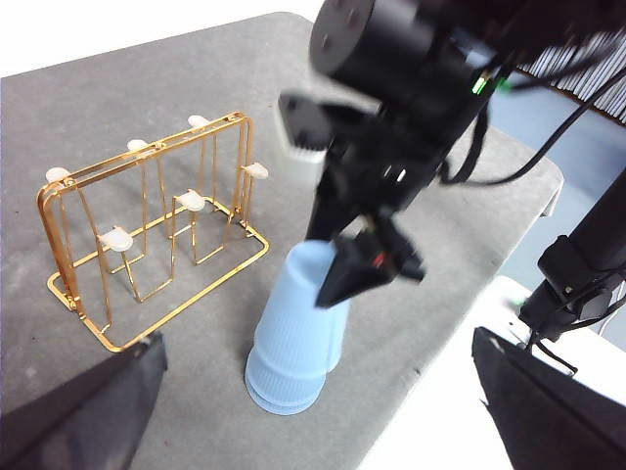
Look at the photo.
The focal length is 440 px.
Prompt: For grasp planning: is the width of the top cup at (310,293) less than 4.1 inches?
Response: Yes.

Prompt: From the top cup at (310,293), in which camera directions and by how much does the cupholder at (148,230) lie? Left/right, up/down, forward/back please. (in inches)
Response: Left by 8.6 inches; up by 2.0 inches; forward by 9.5 inches.

